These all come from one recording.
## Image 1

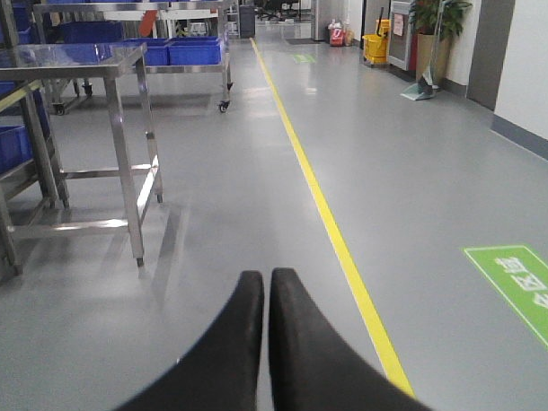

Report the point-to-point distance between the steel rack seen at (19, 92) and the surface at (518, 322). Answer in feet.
6.5 feet
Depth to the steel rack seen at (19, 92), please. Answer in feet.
5.7 feet
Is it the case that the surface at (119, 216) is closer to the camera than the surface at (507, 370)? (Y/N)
N
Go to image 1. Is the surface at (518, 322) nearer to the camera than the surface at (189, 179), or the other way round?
the surface at (518, 322)
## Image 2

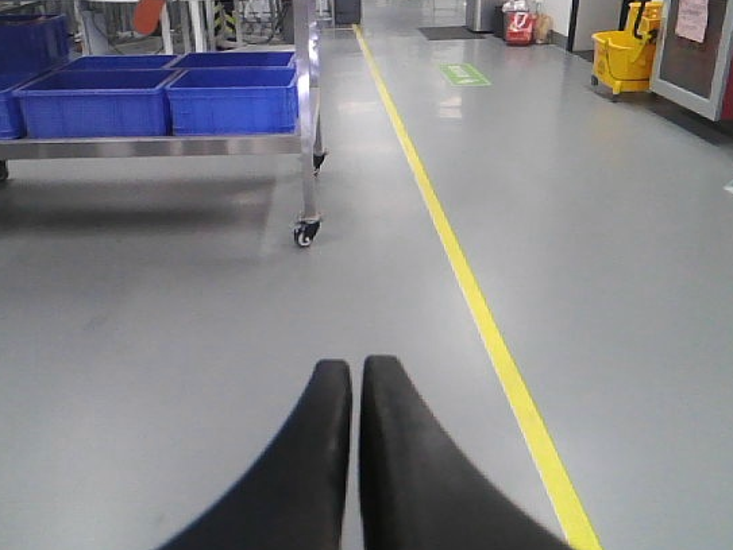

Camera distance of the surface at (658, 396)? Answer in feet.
5.2 feet
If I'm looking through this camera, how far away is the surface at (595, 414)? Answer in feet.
5.0 feet
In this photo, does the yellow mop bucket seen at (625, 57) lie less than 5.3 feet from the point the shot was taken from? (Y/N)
N
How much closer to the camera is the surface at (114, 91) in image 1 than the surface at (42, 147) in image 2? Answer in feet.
2.1 feet
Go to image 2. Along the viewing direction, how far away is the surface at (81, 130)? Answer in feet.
7.1 feet
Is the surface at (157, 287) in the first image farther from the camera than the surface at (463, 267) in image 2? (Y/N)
N
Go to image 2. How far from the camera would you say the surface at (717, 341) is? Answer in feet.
5.9 feet
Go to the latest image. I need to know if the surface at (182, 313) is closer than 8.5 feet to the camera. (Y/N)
Y
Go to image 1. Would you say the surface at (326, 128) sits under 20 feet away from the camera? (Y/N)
Y
